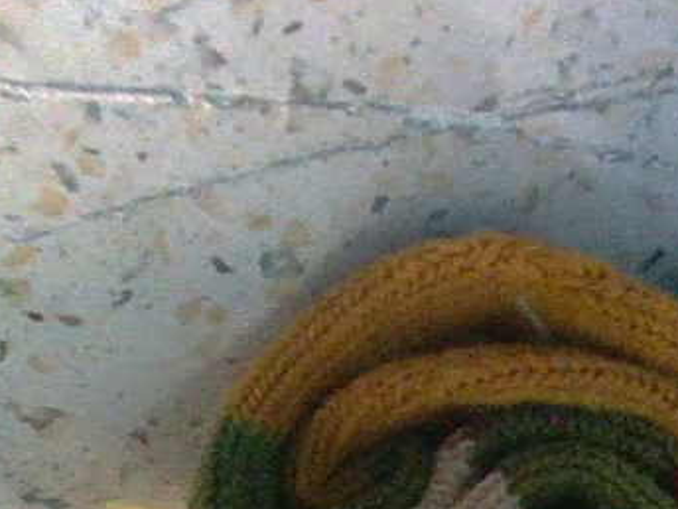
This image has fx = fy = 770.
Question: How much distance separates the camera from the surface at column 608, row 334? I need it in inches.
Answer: 2.6 inches.

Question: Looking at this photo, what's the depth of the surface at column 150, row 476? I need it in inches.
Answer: 3.2 inches.

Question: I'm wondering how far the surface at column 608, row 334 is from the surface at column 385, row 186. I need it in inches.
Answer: 0.9 inches.

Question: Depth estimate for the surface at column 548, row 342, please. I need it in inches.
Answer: 2.6 inches.

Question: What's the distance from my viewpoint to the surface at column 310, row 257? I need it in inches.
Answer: 2.7 inches.

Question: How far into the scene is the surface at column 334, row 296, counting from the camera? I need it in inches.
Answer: 2.7 inches.

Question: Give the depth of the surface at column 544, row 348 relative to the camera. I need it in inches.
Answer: 2.5 inches.

